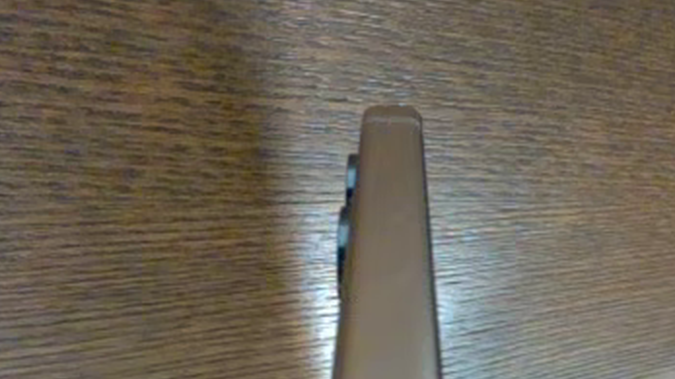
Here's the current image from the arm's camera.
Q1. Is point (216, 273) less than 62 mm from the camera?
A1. no

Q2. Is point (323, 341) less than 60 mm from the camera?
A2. no

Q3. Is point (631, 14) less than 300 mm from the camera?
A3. yes

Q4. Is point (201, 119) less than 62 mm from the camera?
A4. no

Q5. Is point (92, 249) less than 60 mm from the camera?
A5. no

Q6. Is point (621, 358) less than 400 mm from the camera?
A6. yes

